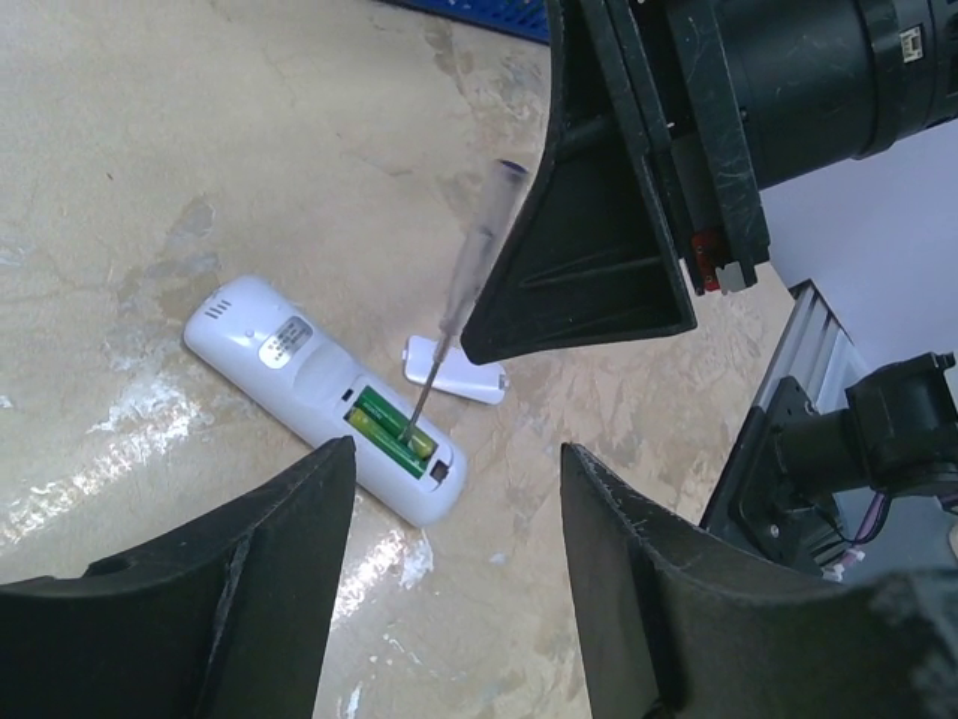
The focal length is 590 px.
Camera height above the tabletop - 25 centimeters
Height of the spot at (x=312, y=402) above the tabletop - 2 centimeters
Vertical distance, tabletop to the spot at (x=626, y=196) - 17 centimeters
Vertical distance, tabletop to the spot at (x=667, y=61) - 20 centimeters
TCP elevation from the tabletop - 13 centimeters
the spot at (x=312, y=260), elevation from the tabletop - 0 centimeters
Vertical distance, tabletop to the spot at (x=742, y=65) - 21 centimeters
